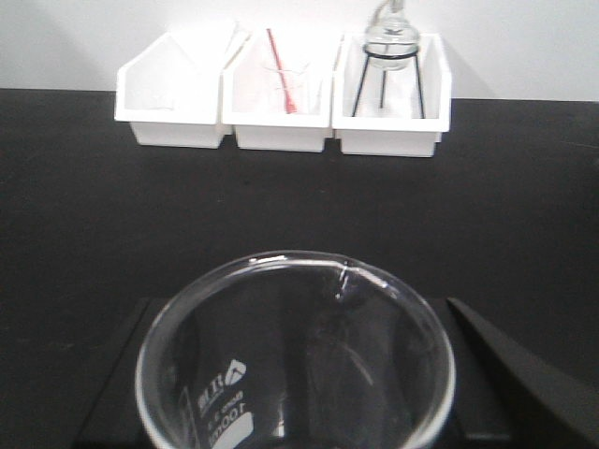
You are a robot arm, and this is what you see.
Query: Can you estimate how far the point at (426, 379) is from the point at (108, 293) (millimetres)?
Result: 441 mm.
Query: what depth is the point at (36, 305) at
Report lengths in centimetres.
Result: 46.2 cm.
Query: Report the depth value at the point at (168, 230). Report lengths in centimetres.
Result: 54.7 cm.
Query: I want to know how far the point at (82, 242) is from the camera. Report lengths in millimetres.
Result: 535 mm.
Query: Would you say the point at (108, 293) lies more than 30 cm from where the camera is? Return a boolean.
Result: True
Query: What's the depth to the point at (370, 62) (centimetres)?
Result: 64.8 cm.
